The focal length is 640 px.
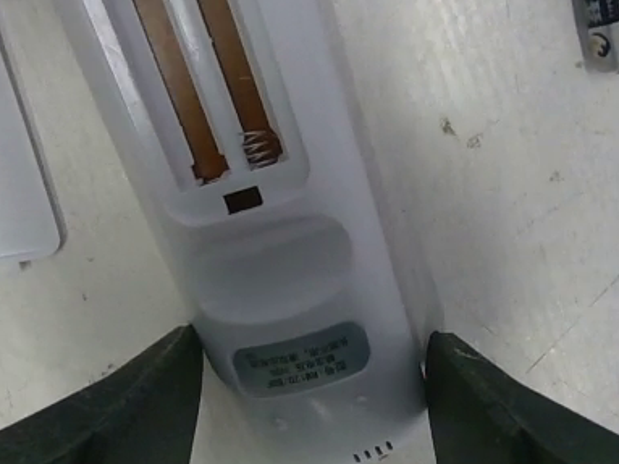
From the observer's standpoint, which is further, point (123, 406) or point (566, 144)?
point (566, 144)

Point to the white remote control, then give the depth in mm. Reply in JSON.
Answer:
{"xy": [240, 123], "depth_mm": 119}

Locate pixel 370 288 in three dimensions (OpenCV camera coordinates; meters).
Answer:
(0.012, 0.011, 0.124)

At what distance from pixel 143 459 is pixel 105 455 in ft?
0.040

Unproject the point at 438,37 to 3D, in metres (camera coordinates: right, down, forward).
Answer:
(0.026, -0.038, 0.127)

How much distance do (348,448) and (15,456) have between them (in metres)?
0.079

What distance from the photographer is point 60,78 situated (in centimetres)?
13.3

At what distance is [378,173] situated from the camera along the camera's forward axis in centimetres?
13.6

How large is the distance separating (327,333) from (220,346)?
0.022 meters

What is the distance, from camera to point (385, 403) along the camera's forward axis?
0.437 ft

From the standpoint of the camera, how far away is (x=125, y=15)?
0.375 feet

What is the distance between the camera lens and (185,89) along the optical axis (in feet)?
0.386

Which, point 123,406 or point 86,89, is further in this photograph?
point 86,89

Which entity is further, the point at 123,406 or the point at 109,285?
the point at 109,285

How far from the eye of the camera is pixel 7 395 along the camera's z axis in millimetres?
158

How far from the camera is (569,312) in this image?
144mm

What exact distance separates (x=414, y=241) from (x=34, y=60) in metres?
0.088

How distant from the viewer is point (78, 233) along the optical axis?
14.4cm
